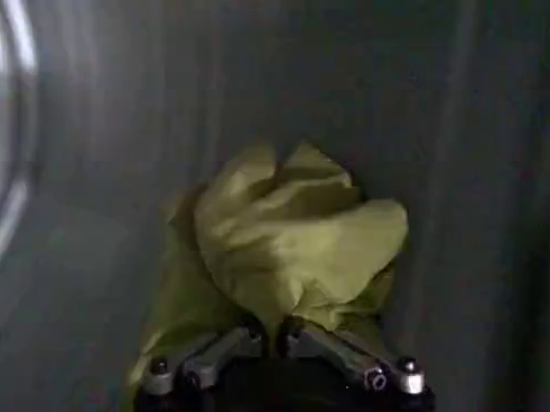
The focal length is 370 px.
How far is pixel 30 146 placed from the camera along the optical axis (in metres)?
0.432

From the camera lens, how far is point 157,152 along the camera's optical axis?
0.379 meters

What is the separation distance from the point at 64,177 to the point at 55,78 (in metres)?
0.115

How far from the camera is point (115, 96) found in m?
0.394

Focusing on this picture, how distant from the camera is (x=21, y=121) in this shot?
42.6 centimetres

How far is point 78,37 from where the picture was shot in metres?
0.390

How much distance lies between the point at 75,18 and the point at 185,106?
166 mm

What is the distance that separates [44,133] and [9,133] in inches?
1.62

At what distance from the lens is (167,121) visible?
370 millimetres

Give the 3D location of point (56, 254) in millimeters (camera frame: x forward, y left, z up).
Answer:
(397, 246, -55)

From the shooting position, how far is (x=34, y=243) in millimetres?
417

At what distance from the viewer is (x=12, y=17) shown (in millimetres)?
392

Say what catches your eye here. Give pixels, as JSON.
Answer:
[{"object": "clothes", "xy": [298, 228]}]

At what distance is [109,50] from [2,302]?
306 millimetres

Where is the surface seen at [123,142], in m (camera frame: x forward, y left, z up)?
(0.399, 0.168, 0.070)
